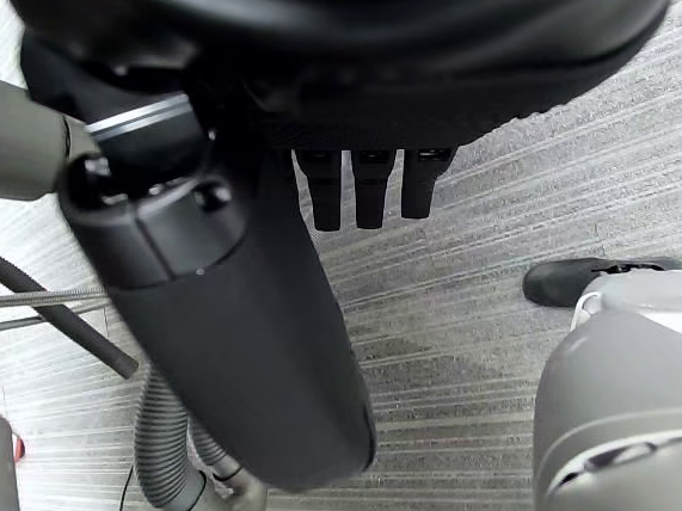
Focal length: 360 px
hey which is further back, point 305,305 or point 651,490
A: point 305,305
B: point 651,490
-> B
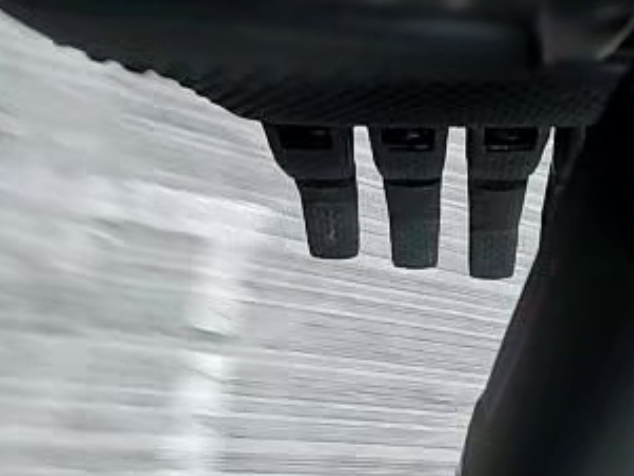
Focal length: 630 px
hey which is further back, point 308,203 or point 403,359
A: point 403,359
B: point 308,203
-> A
